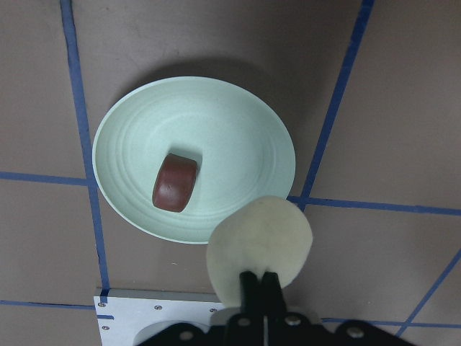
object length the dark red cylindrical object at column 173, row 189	5.5 cm
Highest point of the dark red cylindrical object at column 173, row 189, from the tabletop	4.4 cm
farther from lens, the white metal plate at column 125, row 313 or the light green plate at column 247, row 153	The white metal plate
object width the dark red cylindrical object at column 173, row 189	3.5 cm
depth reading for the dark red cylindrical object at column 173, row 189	32.2 cm
